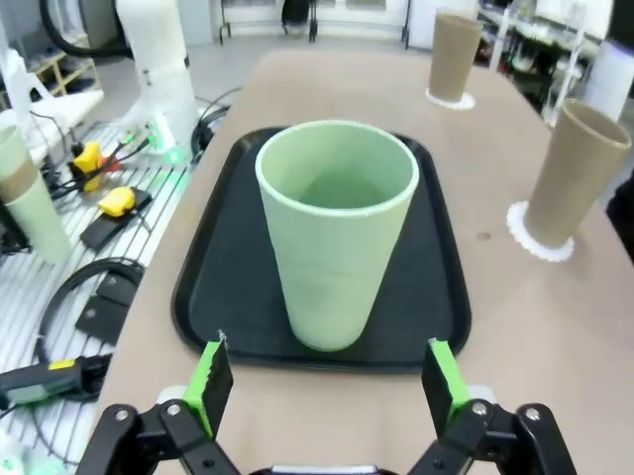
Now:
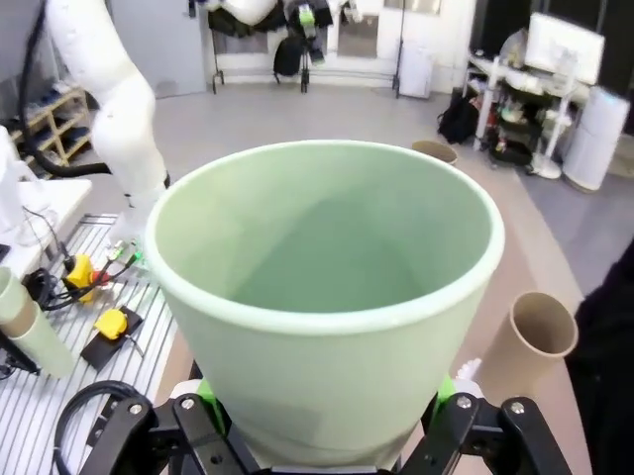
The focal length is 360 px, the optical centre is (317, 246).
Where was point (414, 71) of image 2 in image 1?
[424, 23]
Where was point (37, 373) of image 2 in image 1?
[29, 251]
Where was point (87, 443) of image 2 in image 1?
[76, 327]
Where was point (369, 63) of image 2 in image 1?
[378, 15]
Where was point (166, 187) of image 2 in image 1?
[186, 66]
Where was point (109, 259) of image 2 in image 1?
[120, 143]
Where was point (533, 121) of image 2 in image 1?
[543, 71]
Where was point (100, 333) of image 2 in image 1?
[104, 213]
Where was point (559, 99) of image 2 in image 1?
[569, 52]
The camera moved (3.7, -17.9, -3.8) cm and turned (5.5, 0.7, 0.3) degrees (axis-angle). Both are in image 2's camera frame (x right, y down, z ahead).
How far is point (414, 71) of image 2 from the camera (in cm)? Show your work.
Same point in image 1: (424, 23)
Lens distortion: too large to triangulate
Depth by eye ≈ 348.7 cm
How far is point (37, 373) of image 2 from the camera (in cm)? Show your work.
Same point in image 1: (29, 251)
Lens distortion: too large to triangulate
Depth by eye ≈ 48.1 cm
